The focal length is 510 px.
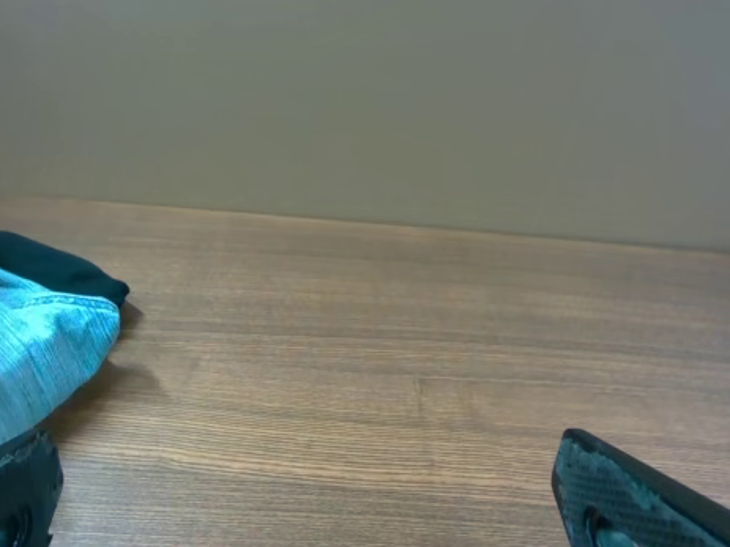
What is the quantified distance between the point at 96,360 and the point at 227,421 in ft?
0.303

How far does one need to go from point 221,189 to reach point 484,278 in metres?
0.316

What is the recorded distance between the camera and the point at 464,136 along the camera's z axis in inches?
22.88

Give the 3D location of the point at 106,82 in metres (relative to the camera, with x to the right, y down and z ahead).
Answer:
(-0.282, -0.208, 0.529)

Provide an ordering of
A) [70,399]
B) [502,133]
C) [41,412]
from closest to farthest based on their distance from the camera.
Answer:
1. [41,412]
2. [70,399]
3. [502,133]

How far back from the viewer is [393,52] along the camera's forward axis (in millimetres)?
532

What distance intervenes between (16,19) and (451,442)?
57.9cm

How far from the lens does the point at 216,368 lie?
1.193 ft

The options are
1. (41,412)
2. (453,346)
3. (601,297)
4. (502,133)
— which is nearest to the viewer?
(41,412)

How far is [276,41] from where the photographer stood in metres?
0.519

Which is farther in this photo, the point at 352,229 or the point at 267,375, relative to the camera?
the point at 352,229

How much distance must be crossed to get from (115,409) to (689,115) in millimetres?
628

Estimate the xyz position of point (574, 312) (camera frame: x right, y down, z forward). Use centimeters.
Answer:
(19.3, 3.7, 49.6)

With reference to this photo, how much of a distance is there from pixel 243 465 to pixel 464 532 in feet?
0.419

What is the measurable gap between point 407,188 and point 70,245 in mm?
375

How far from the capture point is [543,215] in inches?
25.01

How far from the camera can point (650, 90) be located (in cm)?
56.6

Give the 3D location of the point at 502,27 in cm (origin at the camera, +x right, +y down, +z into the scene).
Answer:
(13.5, -24.6, 52.5)

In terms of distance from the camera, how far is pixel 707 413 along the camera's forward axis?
395mm

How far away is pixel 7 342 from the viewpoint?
10.56 inches

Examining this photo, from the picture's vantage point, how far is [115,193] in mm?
594

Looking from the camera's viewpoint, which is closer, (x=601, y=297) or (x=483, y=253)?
(x=601, y=297)

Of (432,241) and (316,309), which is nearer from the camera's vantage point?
(316,309)
